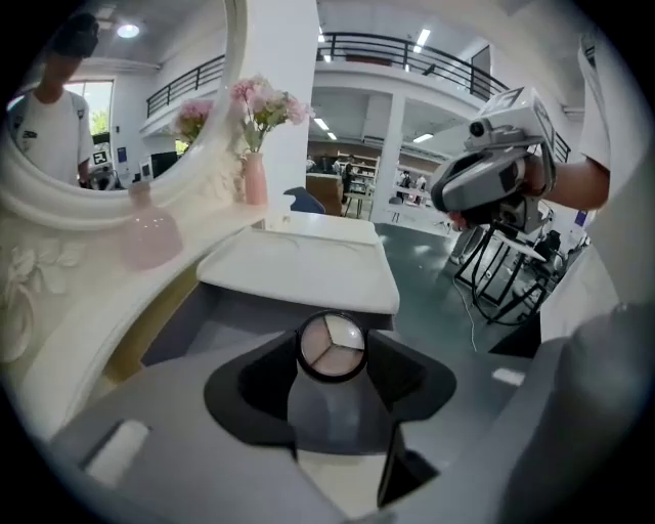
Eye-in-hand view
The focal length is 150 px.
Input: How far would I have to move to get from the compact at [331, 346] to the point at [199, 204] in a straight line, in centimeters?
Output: 36.4
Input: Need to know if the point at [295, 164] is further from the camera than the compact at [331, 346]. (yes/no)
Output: yes
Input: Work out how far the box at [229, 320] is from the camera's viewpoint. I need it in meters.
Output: 0.181
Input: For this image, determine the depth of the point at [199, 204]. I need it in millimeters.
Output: 255
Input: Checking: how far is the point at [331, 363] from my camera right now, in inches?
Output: 2.6
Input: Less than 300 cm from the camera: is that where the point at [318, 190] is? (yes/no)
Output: yes
